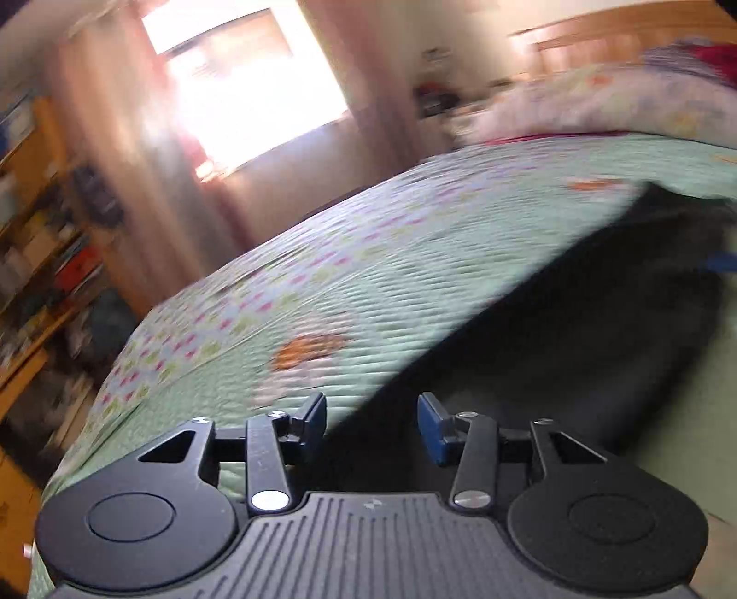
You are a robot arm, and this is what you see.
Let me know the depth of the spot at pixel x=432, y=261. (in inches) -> 19.8 inches.
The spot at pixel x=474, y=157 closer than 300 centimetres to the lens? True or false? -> True.
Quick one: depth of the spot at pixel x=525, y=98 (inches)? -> 41.7 inches.
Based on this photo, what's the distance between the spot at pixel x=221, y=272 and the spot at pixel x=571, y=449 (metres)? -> 1.153 metres.
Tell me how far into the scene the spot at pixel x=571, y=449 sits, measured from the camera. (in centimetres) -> 8.1 centimetres.
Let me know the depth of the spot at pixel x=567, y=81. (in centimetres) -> 89.2 centimetres.
